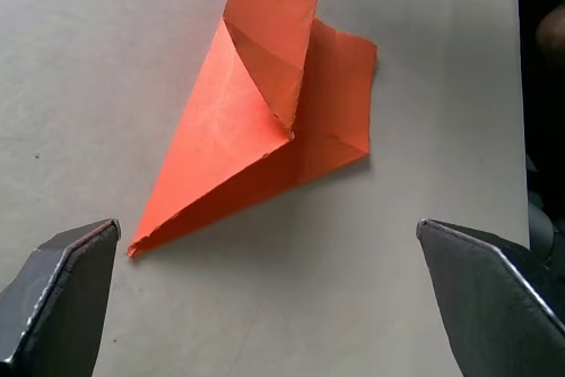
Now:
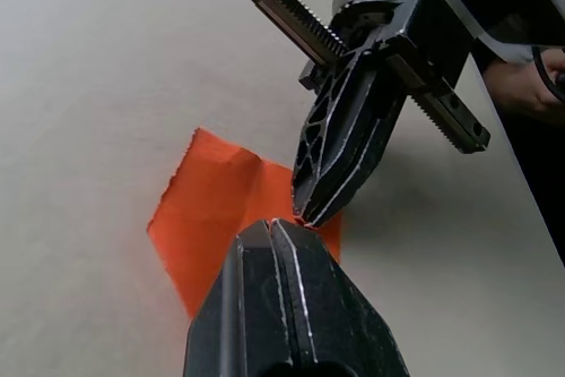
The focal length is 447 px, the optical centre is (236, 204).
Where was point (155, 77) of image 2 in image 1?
out of view
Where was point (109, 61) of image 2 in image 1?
out of view
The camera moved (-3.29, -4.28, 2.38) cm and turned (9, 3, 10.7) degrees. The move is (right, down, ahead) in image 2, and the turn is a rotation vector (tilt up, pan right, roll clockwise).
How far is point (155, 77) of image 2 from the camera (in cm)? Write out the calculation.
In image 1: out of view, so can't triangulate
Depth by eye ≈ 22.1 cm
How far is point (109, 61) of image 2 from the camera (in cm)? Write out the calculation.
In image 1: out of view, so can't triangulate
Depth by eye ≈ 22.0 cm
